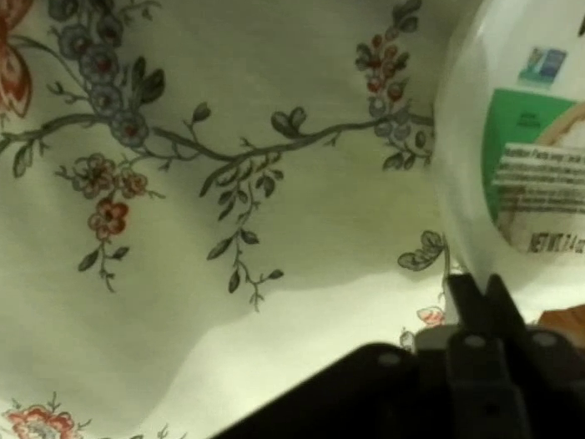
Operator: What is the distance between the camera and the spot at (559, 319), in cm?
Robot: 137.1 centimetres
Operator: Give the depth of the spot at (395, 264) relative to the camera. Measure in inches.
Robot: 7.3 inches
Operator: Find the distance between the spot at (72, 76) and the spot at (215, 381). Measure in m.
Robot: 0.096 metres
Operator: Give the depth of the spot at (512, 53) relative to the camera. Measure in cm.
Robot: 14.1 centimetres
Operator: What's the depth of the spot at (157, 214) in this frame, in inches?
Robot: 6.4 inches
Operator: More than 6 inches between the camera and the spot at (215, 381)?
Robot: yes
